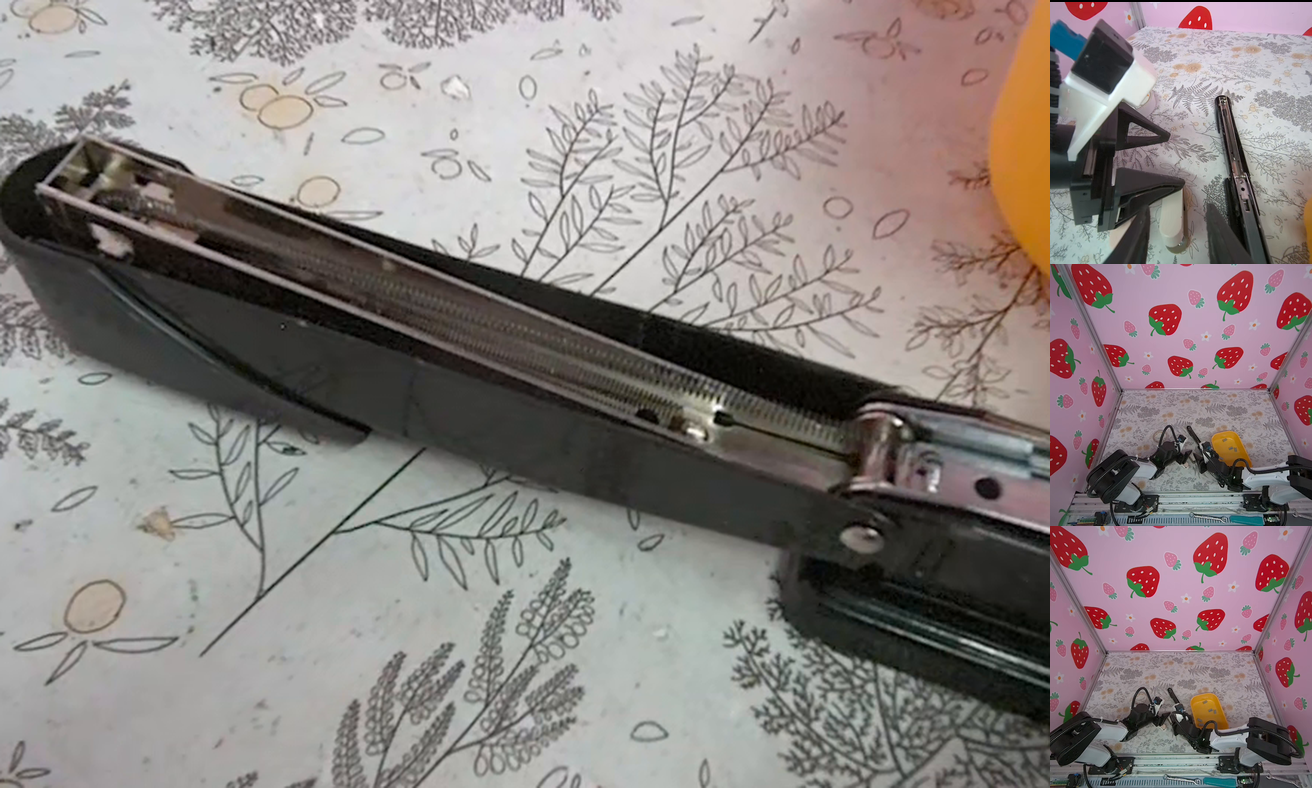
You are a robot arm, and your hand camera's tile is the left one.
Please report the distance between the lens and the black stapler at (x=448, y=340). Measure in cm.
15.2cm
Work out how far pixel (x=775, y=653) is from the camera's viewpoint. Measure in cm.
15.3cm
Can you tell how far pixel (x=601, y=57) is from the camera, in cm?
23.5cm
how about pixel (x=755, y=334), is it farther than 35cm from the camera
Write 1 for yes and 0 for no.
0
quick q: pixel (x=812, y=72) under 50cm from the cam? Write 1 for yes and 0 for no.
1
